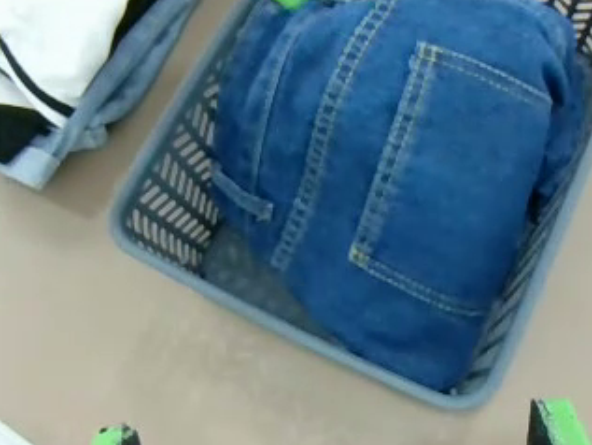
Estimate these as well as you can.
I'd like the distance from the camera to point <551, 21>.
About 34.3 cm

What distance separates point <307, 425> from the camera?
About 43.2 cm

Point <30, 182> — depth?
About 48.5 cm

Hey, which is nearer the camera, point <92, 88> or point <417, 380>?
Point <417, 380>

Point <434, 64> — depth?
About 34.2 cm

